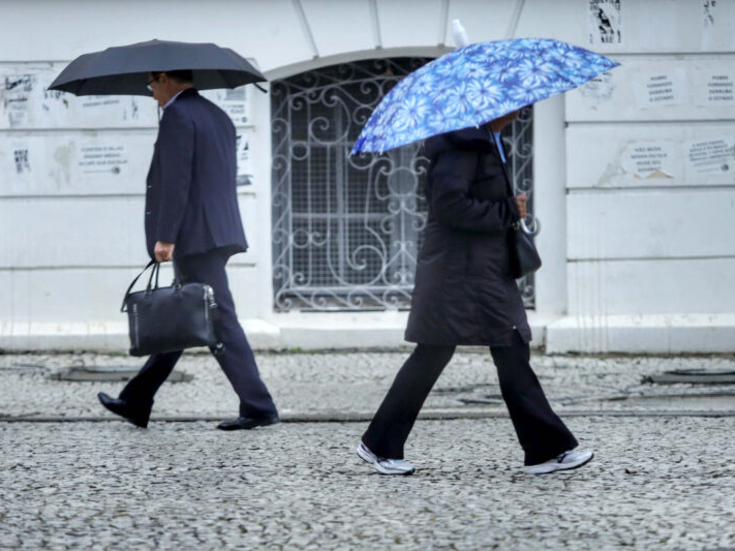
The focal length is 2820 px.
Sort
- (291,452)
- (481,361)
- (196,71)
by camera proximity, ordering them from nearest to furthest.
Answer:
(291,452)
(196,71)
(481,361)

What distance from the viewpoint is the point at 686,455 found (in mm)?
11925

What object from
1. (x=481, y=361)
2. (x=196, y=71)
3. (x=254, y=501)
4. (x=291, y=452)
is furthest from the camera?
(x=481, y=361)

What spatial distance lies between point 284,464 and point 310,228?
9.89 metres

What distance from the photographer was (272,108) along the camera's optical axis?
2133 centimetres

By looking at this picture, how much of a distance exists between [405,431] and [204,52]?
3144mm

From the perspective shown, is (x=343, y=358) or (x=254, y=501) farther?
(x=343, y=358)

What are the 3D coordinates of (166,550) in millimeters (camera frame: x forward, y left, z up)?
(8664, 615, -844)

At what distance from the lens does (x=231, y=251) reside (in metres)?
13.9

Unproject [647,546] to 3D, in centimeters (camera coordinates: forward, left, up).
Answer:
(856, -85, -82)

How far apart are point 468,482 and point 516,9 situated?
10.2 m

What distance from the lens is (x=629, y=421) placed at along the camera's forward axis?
1413cm

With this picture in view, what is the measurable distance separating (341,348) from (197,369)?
189 cm

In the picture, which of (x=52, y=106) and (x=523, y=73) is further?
(x=52, y=106)

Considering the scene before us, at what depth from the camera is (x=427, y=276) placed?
11.0 m

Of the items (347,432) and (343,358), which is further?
(343,358)

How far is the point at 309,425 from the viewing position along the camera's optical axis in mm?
14199

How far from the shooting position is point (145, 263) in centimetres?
2093

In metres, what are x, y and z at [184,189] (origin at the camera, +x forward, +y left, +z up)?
(13.48, 0.87, 0.41)

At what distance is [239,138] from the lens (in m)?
20.7

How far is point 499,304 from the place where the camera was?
35.7 feet

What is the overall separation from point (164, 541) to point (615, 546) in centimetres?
144

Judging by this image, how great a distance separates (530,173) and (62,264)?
3568 mm
